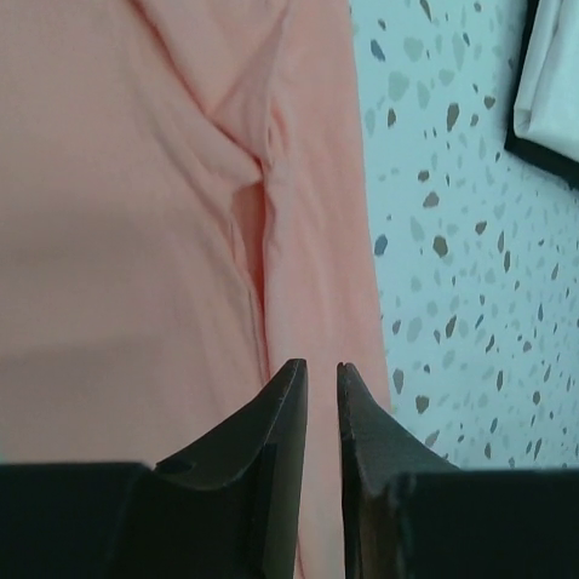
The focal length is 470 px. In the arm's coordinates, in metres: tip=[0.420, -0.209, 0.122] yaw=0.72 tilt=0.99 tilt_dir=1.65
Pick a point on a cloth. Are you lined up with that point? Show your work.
Cloth: at (160, 233)
Spot straight below the gripper: (172, 323)
Gap right in the image ≈ -0.004 m
Gap up in the image ≈ 0.044 m
Image right, in the arm's axes = (cos(yaw), sin(yaw)) = (cos(0.72), sin(0.72)) = (0.752, 0.659)
Image up, in the arm's axes = (-sin(yaw), cos(yaw)) = (-0.659, 0.752)
Move = gap right × image right + gap up × image up = -0.004 × (0.752, 0.659) + 0.044 × (-0.659, 0.752) = (-0.032, 0.030) m
Target = tip + move = (0.420, -0.209) + (-0.032, 0.030) = (0.388, -0.179) m
Length of the move = √((-0.032)² + 0.030²) = 0.044 m
Lined up (within 0.02 m)? 0.044 ≥ 0.02, so no
